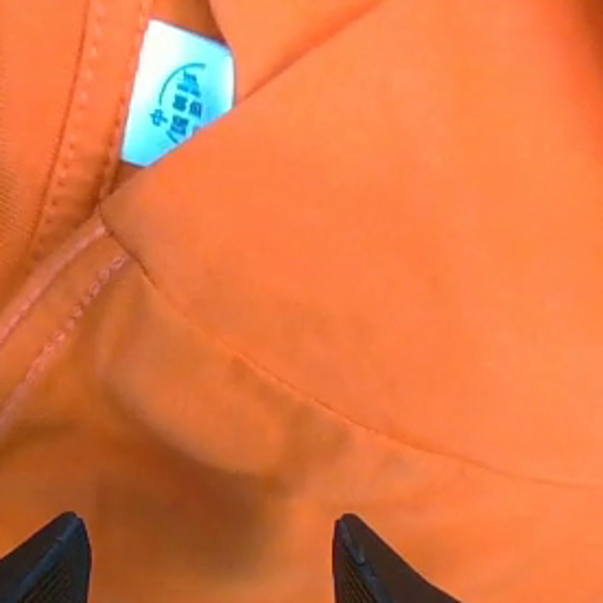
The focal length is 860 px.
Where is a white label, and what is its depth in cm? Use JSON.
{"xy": [184, 81], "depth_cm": 15.6}
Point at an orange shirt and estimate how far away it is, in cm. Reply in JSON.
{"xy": [538, 272], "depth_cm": 16.5}
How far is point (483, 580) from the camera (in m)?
0.185
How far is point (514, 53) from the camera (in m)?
0.158
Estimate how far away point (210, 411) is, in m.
0.163
